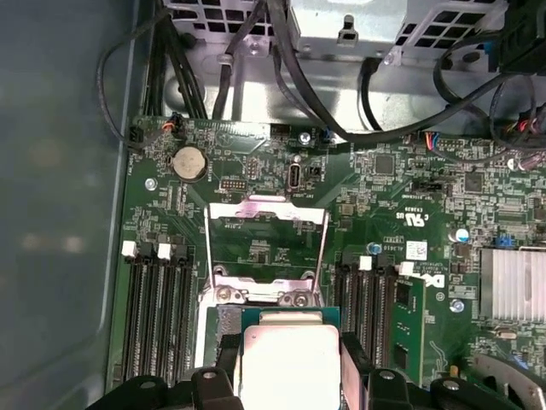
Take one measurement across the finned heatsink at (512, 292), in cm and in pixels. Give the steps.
Real size ~ 4.2 cm
Edges: (512, 249), (512, 320)
Size in the image = 320 - 249 = 71 px
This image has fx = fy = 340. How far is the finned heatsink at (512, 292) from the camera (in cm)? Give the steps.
Distance from the camera = focal length * real size / size in the image = 340 * 4.2 / 71 = 20.1 cm
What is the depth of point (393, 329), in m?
0.196
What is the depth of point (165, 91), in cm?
23.5
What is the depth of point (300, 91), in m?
0.167
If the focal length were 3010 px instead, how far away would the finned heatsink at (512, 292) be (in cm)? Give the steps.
Distance from the camera = focal length * real size / size in the image = 3010 * 4.2 / 71 = 178.1 cm
